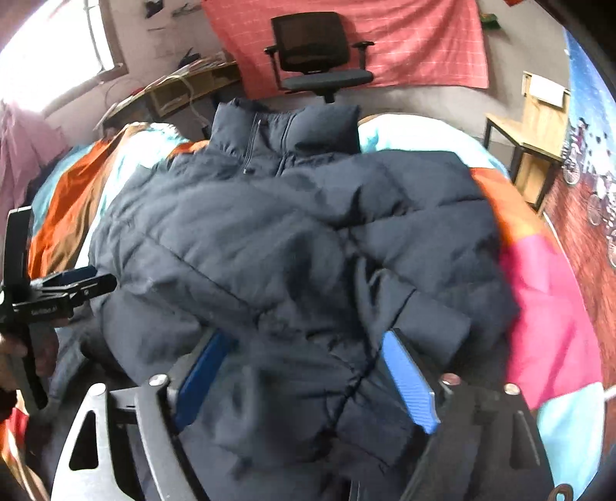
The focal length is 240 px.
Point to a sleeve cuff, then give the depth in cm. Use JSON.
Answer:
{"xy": [431, 324], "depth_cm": 10.5}

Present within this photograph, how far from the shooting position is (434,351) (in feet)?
0.32

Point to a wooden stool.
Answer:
[535,131]

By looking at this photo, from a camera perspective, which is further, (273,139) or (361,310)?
(273,139)

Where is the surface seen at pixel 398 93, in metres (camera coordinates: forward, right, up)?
(1.256, 0.671, 1.254)

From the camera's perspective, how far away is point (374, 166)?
193mm

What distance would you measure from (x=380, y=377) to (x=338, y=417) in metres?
0.03

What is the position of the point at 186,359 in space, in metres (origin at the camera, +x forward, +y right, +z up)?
(0.079, -0.046, -0.035)

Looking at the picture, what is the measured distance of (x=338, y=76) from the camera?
93.9 cm

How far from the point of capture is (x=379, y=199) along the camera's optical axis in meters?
0.17

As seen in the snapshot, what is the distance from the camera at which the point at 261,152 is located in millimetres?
312

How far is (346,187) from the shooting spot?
179mm

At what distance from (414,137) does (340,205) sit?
292 mm

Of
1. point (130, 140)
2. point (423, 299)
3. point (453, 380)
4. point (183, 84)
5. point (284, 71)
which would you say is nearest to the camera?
point (453, 380)

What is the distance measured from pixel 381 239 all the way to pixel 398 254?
0.61 inches

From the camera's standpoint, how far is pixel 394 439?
0.303 feet

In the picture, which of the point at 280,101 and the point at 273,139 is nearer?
the point at 273,139

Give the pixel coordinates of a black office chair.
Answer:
(320, 62)

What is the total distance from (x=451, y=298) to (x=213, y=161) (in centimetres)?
34.0

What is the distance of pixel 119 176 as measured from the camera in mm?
386
